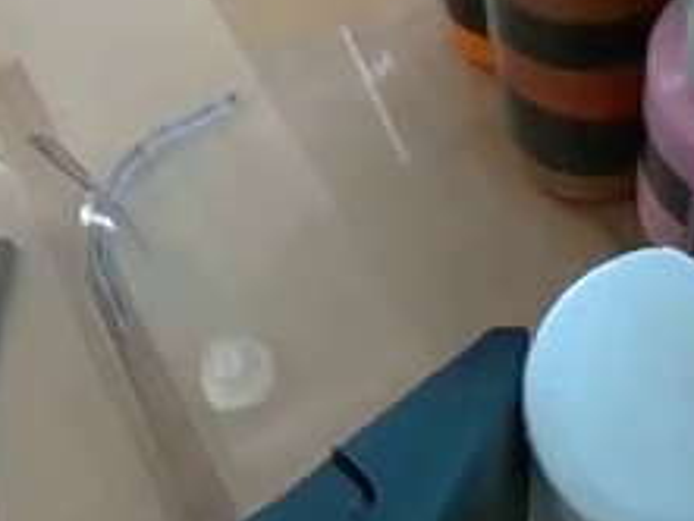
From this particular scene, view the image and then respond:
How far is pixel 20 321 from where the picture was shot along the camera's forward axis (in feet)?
0.733

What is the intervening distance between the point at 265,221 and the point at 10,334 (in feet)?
0.176

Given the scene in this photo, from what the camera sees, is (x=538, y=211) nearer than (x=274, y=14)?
Yes

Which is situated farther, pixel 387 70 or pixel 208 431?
pixel 387 70

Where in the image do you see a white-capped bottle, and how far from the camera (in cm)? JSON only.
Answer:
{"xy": [679, 412], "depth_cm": 8.2}

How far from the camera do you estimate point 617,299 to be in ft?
0.286

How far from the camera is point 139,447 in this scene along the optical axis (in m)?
0.207

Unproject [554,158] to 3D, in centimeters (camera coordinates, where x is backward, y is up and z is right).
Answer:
(-18.8, 1.9, 3.9)

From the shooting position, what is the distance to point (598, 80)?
15.7 cm

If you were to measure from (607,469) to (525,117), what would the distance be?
0.361 feet

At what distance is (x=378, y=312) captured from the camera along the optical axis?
0.673ft

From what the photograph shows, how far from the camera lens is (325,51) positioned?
23.2 centimetres

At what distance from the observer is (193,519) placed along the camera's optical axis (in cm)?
19.9

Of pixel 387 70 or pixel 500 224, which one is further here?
pixel 387 70

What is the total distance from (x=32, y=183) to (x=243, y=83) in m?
0.048

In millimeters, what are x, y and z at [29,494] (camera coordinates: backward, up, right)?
(-209, -43, -56)

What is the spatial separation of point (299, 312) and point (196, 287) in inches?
0.88

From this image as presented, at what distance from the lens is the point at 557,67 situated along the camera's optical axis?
158 mm
